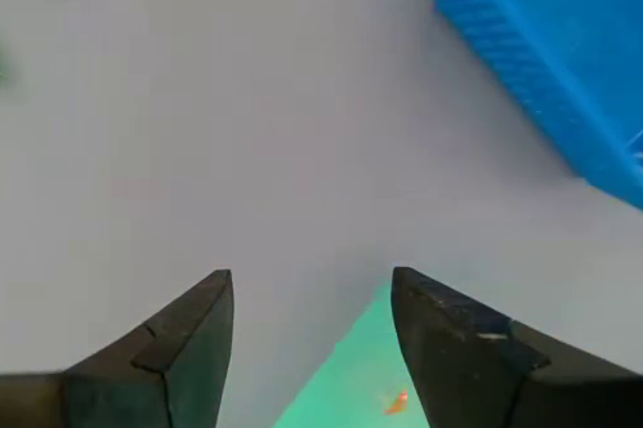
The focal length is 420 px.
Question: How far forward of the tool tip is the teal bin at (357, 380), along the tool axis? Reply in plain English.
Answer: Along where the gripper points, the separation between its tips and the teal bin at (357, 380) is 9 cm.

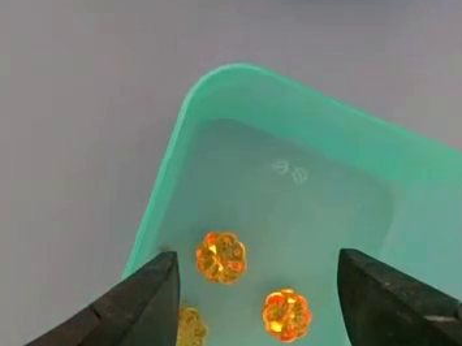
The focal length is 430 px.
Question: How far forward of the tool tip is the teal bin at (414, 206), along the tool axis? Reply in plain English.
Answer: Along where the gripper points, the separation between its tips and the teal bin at (414, 206) is 9 cm.

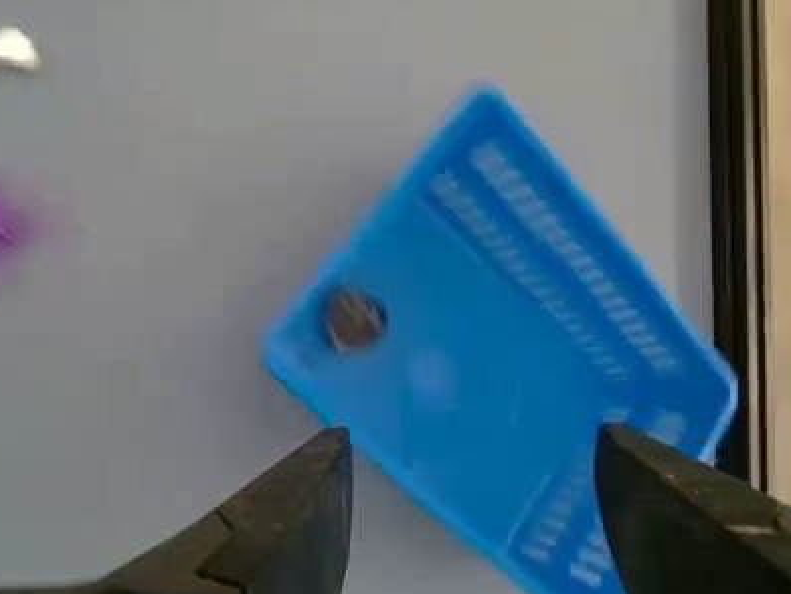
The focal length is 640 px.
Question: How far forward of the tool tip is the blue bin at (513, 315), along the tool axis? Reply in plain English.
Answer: Along where the gripper points, the separation between its tips and the blue bin at (513, 315) is 16 cm.

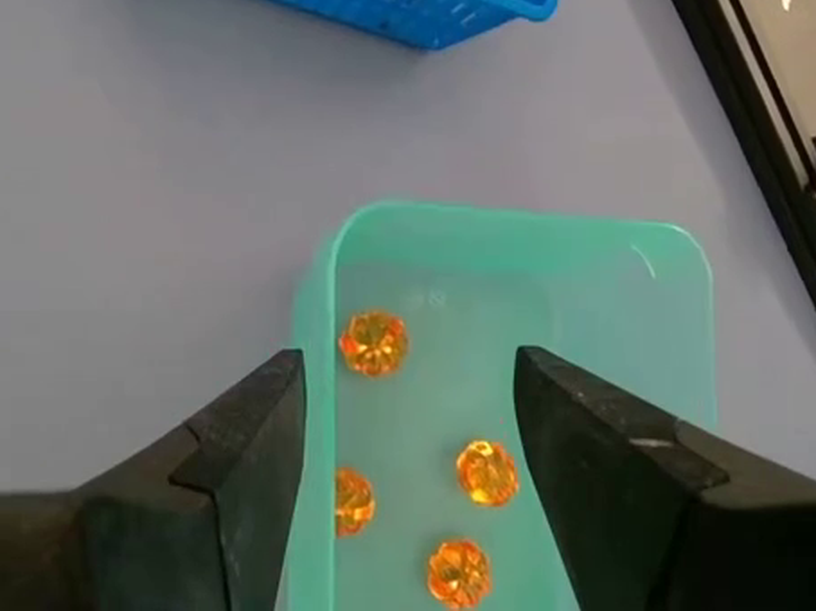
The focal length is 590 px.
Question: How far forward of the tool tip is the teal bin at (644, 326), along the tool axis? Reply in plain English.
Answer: Along where the gripper points, the separation between its tips and the teal bin at (644, 326) is 8 cm.

